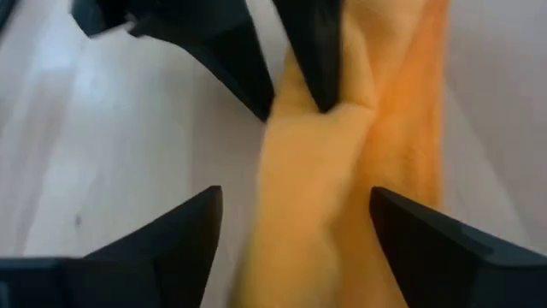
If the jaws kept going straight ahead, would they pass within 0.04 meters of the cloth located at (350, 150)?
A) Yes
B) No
A
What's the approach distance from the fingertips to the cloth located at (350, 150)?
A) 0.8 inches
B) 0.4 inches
A
